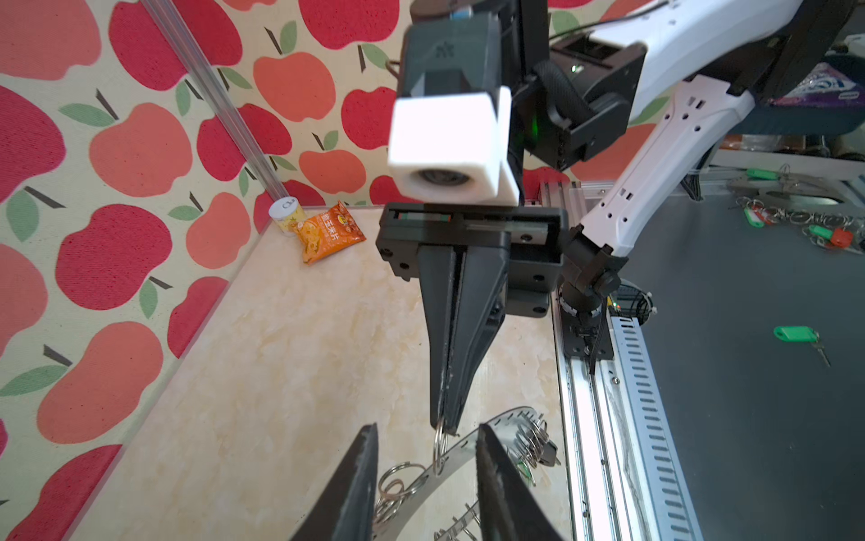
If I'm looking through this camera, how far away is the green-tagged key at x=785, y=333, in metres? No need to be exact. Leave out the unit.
0.44

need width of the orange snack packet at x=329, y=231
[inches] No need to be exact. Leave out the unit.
5

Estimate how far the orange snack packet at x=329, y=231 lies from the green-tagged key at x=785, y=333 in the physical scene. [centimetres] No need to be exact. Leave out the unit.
81

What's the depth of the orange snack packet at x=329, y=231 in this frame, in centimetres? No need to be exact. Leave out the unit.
71

